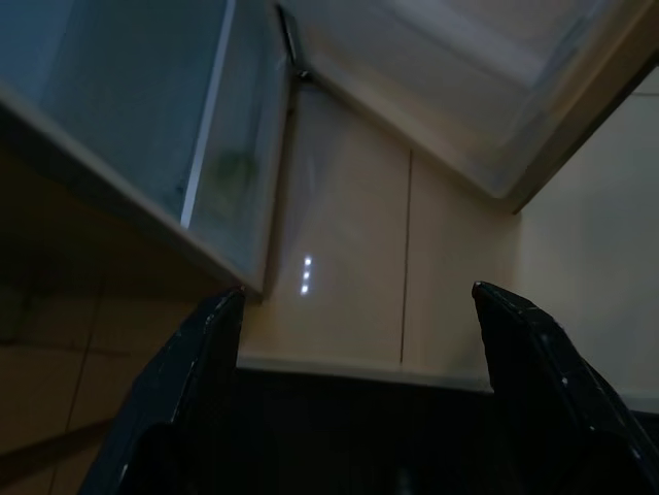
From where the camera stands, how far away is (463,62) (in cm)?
27.3

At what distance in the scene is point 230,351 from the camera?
3.76 inches

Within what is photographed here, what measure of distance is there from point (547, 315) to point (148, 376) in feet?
0.257

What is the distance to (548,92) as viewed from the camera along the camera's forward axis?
0.247m

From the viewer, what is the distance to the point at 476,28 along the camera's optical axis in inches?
10.09

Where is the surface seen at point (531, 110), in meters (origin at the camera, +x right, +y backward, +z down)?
(0.127, -0.267, -0.087)

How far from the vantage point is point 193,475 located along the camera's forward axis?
7.0 centimetres

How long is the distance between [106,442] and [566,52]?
0.265m

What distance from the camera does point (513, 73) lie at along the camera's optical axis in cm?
25.5

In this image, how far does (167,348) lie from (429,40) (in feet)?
0.891

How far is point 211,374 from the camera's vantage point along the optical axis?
0.265 ft

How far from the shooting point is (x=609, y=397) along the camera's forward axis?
69 mm

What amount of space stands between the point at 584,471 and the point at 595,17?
221 millimetres

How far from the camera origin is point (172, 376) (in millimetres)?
73

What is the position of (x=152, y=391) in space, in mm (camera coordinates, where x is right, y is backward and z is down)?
(-30, -70, 24)

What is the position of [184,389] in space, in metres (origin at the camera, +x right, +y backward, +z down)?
(-0.025, -0.070, 0.024)

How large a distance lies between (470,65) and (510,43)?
0.094ft
